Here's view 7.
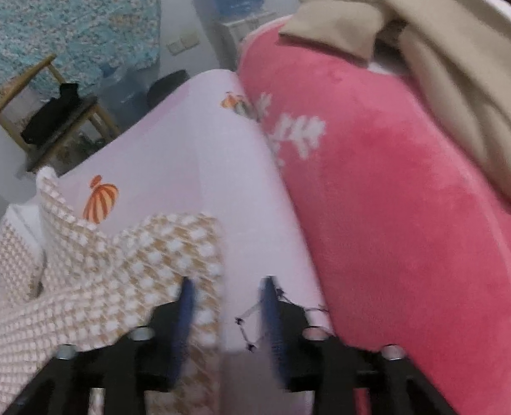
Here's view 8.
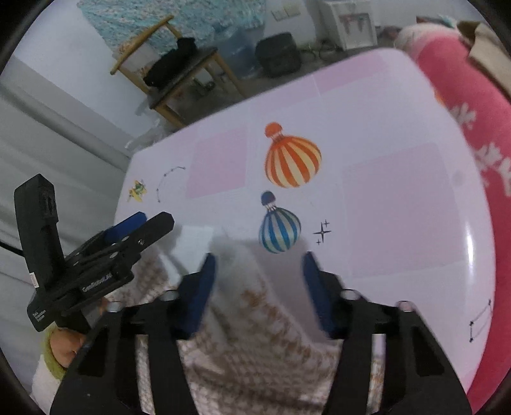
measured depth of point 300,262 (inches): 5.8
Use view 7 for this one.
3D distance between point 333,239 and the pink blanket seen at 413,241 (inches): 1.5
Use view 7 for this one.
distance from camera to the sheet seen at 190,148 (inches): 7.6
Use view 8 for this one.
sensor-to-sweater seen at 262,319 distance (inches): 5.4
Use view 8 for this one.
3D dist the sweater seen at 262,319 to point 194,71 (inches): 36.9
